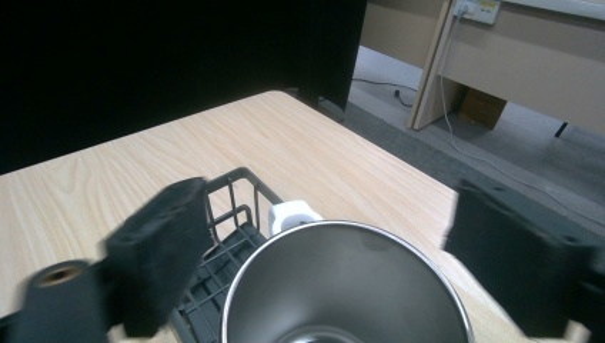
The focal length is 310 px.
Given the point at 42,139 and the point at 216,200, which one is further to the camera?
the point at 42,139

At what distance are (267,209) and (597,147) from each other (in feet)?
7.076

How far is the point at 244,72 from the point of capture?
1.118m

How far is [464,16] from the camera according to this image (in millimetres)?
1308

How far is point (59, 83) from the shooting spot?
71.2cm

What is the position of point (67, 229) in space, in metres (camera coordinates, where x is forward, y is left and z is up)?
(0.314, 0.239, -0.059)

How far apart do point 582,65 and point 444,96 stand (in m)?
0.593

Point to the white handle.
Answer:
(290, 213)

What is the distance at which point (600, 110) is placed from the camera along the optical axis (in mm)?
1155

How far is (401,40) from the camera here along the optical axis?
1577mm

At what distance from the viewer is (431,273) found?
0.125m

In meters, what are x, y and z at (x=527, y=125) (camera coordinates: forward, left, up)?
(1.855, -1.357, 0.278)

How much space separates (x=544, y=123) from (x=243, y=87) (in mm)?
1856

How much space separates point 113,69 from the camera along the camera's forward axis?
0.781m

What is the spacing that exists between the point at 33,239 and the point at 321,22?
121.9 centimetres

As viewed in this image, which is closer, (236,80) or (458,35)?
(236,80)

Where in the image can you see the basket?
(227, 236)

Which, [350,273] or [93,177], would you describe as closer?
[350,273]

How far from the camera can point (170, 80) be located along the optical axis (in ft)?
2.996
